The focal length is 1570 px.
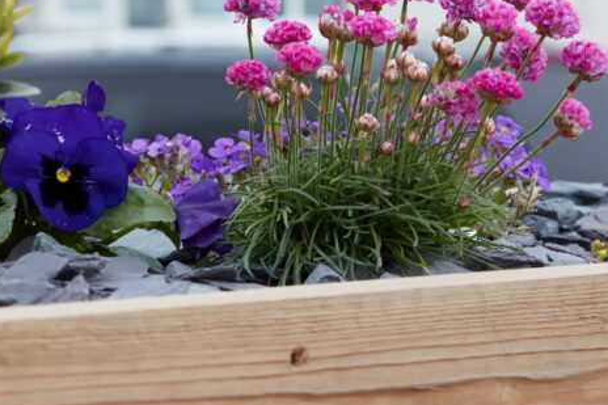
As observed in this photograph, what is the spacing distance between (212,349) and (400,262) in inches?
19.9

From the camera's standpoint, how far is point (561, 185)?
2.90 meters

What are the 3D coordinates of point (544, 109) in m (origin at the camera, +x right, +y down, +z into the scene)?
(0.81, -0.31, 5.27)

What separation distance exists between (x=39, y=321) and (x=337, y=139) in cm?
66

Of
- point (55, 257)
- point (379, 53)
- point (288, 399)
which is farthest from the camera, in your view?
point (379, 53)

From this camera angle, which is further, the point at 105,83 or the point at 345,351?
the point at 105,83

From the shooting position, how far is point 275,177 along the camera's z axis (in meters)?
2.01

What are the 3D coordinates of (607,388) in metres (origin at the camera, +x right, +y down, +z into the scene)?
(0.33, 0.20, 1.69)

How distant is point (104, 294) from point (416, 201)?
17.2 inches

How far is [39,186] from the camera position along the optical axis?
1926mm

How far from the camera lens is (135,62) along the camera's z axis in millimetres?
6026

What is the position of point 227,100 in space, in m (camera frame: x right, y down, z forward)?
(-0.28, -0.37, 5.73)

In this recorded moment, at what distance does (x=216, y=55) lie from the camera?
5935 millimetres

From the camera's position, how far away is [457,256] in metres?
2.01

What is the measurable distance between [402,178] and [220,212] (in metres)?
0.25

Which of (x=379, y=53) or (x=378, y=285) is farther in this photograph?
(x=379, y=53)

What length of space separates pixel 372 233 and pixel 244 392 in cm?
46

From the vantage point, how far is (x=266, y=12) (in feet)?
6.76

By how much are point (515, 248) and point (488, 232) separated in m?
0.04

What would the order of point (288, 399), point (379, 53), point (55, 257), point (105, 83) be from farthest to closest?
point (105, 83) > point (379, 53) > point (55, 257) > point (288, 399)

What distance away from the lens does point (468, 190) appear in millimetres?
2011

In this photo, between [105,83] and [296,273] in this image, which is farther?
[105,83]

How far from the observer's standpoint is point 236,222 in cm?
203
